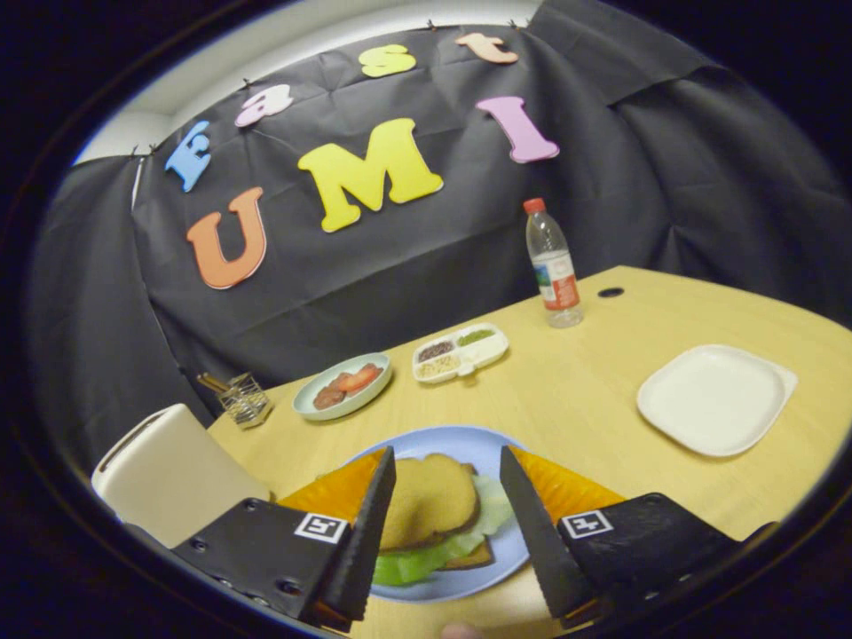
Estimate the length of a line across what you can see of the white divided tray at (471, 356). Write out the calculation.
Physical span: about 17.0 cm
Opposite edges: (412, 369), (506, 337)
Span in pixels = sqrt((506 - 412)^2 + (369 - 337)^2) = 99 px
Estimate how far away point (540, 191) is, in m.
0.727
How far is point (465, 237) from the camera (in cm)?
74.4
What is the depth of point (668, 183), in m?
0.641
